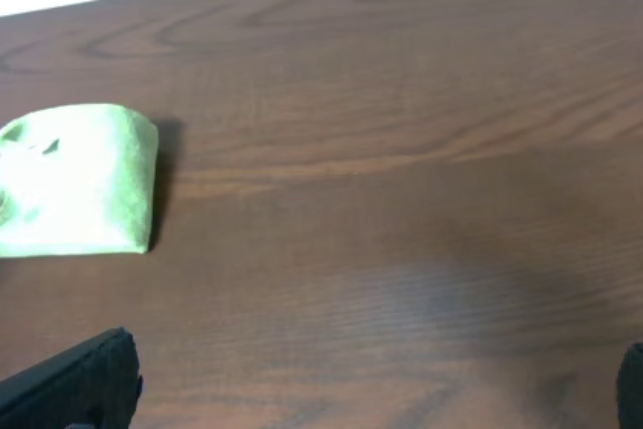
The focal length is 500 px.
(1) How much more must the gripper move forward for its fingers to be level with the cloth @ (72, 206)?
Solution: 27.7 centimeters
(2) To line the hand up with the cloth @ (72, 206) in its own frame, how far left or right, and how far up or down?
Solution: 24.2 centimeters left; 9.9 centimeters down
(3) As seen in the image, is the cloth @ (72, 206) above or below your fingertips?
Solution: above
